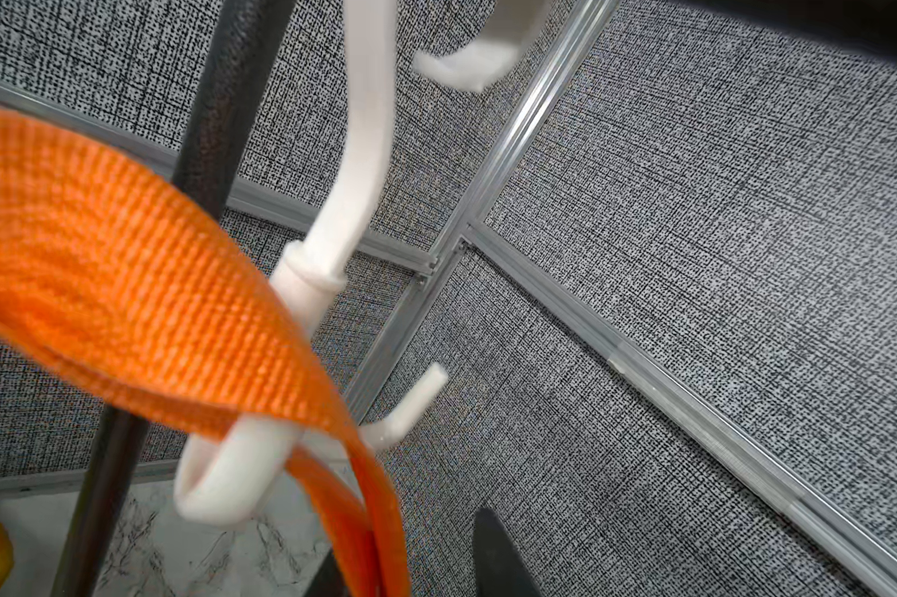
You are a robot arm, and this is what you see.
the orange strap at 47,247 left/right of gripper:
left
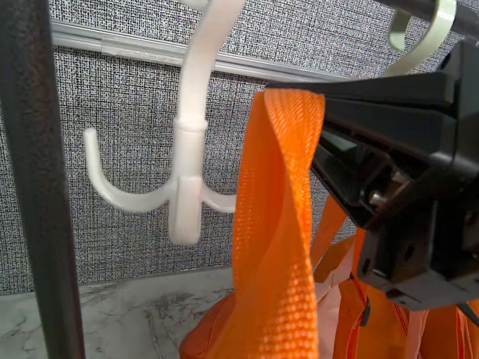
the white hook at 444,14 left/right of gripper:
right
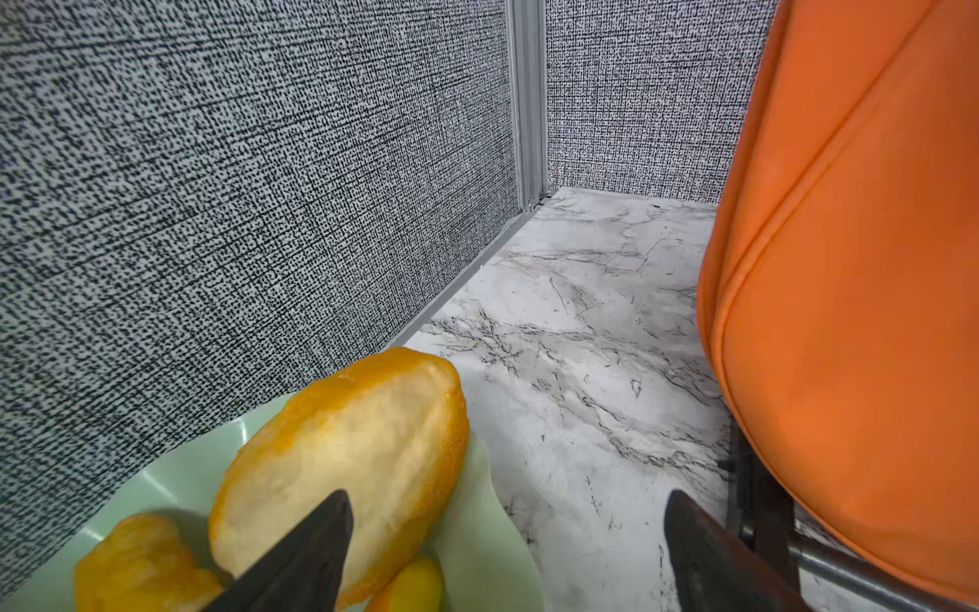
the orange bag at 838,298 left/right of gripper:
right
